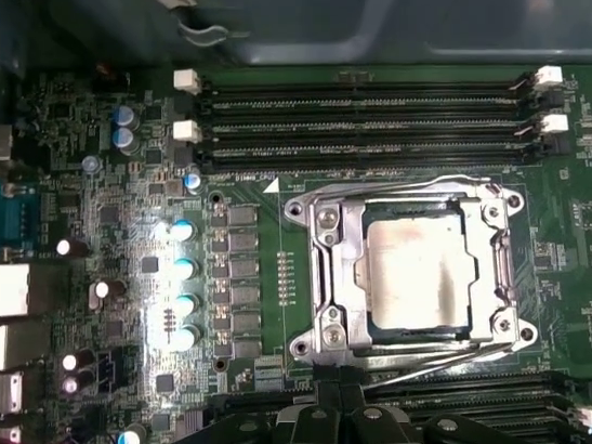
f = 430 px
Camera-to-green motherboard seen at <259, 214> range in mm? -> 180 millimetres.
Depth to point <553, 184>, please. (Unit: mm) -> 186 millimetres.
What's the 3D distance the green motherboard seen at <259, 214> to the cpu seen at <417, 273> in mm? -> 69 millimetres.
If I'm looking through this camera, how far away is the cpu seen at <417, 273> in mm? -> 171 millimetres.
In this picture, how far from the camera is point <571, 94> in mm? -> 192 millimetres.
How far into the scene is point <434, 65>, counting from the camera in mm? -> 189 millimetres.
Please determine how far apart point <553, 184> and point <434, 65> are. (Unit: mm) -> 75 millimetres.
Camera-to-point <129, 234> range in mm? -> 177 millimetres.
